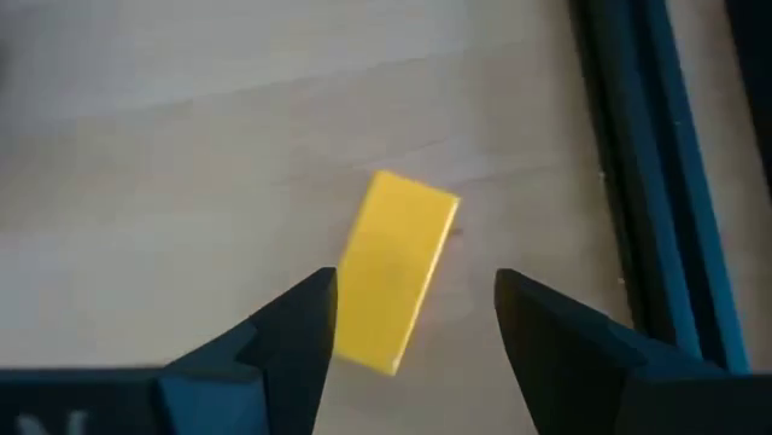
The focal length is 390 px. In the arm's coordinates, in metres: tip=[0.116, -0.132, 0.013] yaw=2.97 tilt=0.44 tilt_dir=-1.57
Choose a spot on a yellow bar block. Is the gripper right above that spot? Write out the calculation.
Yellow bar block: pixel (395, 268)
Spot straight below the gripper: (421, 276)
Offset right in the image ≈ -0.009 m
Offset up in the image ≈ 0.003 m
Image right, in the arm's axes = (cos(yaw), sin(yaw)) = (cos(2.97), sin(2.97)) = (-0.985, 0.171)
Image up, in the arm's axes = (-sin(yaw), cos(yaw)) = (-0.171, -0.985)
Move = offset right * image right + offset up * image up = -0.009 * (-0.985, 0.171) + 0.003 * (-0.171, -0.985) = (0.008, -0.004) m
New position = tip + move = (0.116, -0.132) + (0.008, -0.004) = (0.124, -0.136) m
Length of the move = sqrt(0.008^2 + (-0.004)^2) = 0.009 m
Lined up (within 0.02 m)? 0.009 < 0.02, so yes
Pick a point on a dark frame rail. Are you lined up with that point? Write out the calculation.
Dark frame rail: pixel (645, 181)
Spot straight below the gripper: (421, 276)
Offset right in the image ≈ 0.074 m
Offset up in the image ≈ 0.030 m
Image right, in the arm's axes = (cos(yaw), sin(yaw)) = (cos(2.97), sin(2.97)) = (-0.985, 0.171)
Image up, in the arm's axes = (-sin(yaw), cos(yaw)) = (-0.171, -0.985)
Move = offset right * image right + offset up * image up = 0.074 * (-0.985, 0.171) + 0.030 * (-0.171, -0.985) = (-0.078, -0.017) m
New position = tip + move = (0.116, -0.132) + (-0.078, -0.017) = (0.038, -0.149) m
Length of the move = sqrt((-0.078)^2 + (-0.017)^2) = 0.080 m
Lined up (within 0.02 m)? 0.080 >= 0.02, so no
